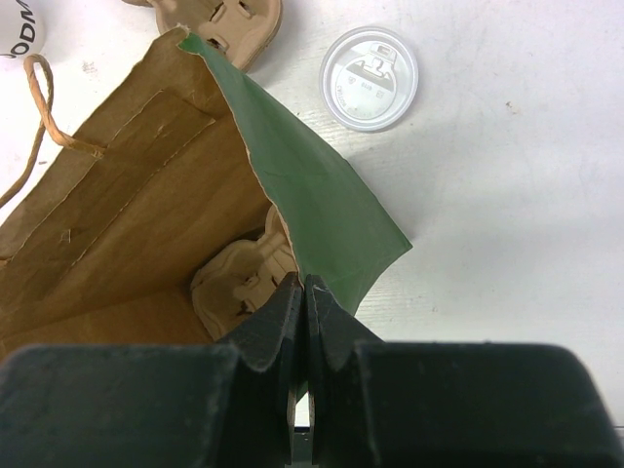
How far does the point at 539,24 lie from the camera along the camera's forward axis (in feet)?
1.118

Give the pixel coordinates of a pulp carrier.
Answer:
(240, 283)

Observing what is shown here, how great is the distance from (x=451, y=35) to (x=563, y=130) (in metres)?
0.134

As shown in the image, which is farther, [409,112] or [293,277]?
[409,112]

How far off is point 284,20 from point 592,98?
29.7cm

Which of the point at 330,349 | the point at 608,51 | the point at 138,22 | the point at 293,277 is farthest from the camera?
the point at 138,22

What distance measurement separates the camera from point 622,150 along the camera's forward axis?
0.341 meters

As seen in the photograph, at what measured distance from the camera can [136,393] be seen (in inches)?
1.20

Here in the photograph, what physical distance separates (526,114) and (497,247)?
0.415 feet

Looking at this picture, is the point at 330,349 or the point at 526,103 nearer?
the point at 330,349

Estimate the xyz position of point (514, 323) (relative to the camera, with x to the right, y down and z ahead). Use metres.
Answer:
(0.204, 0.090, 0.379)

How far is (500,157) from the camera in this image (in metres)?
0.361

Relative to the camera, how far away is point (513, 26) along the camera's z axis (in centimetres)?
34.5

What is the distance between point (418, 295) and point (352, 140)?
17.2 cm

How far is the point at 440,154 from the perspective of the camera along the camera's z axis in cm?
37.1

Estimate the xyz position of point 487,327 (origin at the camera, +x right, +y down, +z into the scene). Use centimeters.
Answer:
(17.9, 9.5, 38.4)

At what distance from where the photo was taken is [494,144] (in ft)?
1.184

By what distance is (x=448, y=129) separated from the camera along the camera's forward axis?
0.367m
